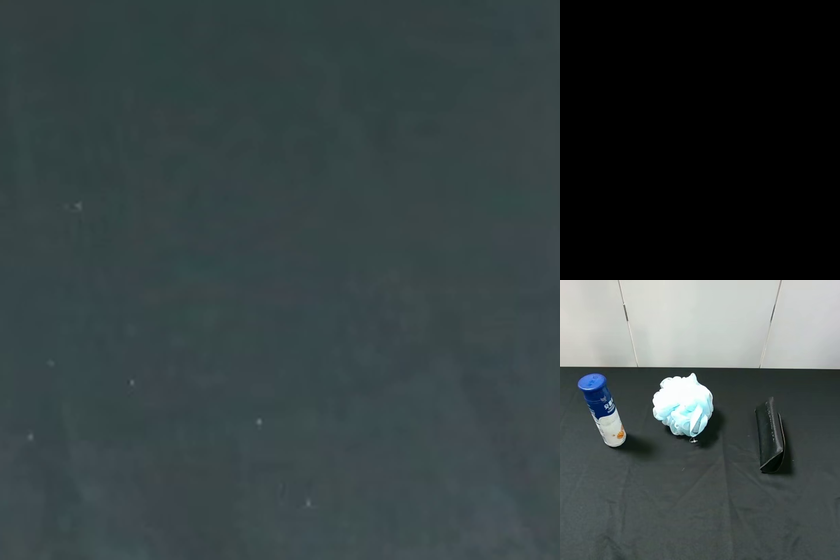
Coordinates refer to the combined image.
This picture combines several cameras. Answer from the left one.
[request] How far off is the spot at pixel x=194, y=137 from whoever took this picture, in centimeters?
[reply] 46.9 cm
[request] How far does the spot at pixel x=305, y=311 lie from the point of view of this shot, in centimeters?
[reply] 43.3 cm
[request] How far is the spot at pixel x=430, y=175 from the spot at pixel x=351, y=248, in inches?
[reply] 1.3 in
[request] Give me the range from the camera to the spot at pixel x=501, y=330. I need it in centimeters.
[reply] 42.8 cm
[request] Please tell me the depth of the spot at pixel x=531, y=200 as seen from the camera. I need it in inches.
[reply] 17.8 in
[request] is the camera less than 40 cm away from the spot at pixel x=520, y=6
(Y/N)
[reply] N
